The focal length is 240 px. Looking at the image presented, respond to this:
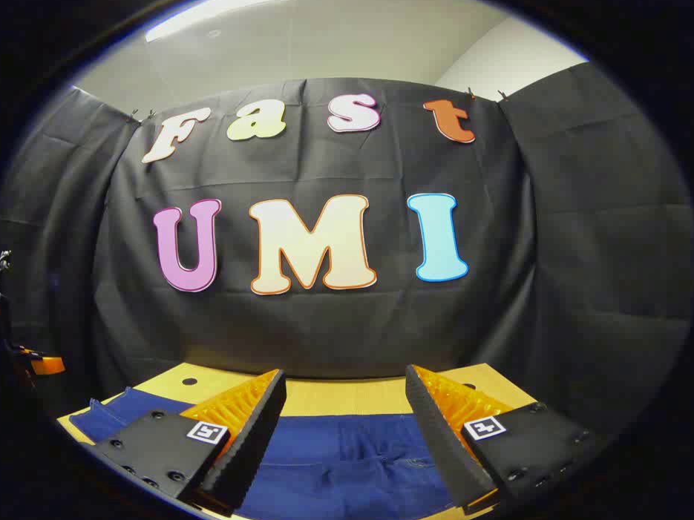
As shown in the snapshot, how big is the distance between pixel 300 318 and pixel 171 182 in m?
0.654

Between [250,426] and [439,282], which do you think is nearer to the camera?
[250,426]

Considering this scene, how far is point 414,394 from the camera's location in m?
0.115

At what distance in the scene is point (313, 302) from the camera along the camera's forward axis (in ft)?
1.962

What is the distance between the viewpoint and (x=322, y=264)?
2.005ft

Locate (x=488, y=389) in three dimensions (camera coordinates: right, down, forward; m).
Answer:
(0.368, 0.375, 0.445)

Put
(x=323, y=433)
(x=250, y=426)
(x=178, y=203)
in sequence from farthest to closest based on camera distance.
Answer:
1. (x=178, y=203)
2. (x=323, y=433)
3. (x=250, y=426)

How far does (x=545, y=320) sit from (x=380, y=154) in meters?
0.878

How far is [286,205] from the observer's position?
61.5cm

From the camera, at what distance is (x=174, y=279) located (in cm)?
56.2

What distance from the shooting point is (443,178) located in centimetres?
70.2

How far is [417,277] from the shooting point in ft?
2.069

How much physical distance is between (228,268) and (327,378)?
0.446 metres

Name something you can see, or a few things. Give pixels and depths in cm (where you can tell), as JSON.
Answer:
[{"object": "black cloth wall", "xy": [331, 328], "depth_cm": 59.9}, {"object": "jeans", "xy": [346, 462]}]

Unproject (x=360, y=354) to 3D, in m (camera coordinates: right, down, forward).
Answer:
(0.037, 0.295, 0.602)

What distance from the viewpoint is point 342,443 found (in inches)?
12.58

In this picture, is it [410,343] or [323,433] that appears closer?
[323,433]

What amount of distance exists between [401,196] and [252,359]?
2.261 feet
